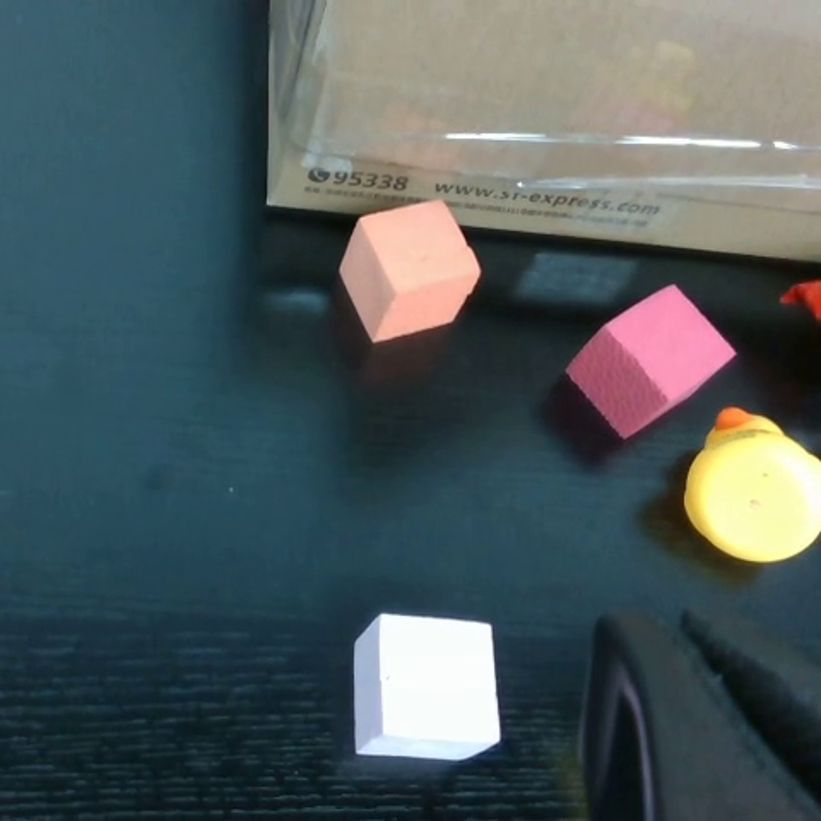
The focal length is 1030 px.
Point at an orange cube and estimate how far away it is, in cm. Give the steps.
Pixel: (407, 269)
Endpoints: (344, 287), (473, 251)
Span in pixels = sqrt((473 - 344)**2 + (287 - 251)**2) = 134 px
Actual span ~ 5.2 cm
Depth = focal length * actual span / span in pixels = 1030 * 5.2 / 134 = 40.0 cm
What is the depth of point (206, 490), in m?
0.359
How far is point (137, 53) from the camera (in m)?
0.451
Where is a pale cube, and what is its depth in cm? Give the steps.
Pixel: (425, 685)
Endpoints: (353, 686), (496, 686)
Span in pixels = 496 - 353 = 143 px
Actual span ~ 4.5 cm
Depth = focal length * actual span / span in pixels = 1030 * 4.5 / 143 = 32.4 cm
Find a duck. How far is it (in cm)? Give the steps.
Pixel: (753, 493)
Endpoints: (725, 554), (788, 437)
Span in pixels = sqrt((788 - 725)**2 + (554 - 437)**2) = 133 px
Actual span ~ 4.6 cm
Depth = focal length * actual span / span in pixels = 1030 * 4.6 / 133 = 35.6 cm
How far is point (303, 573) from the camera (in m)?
0.350
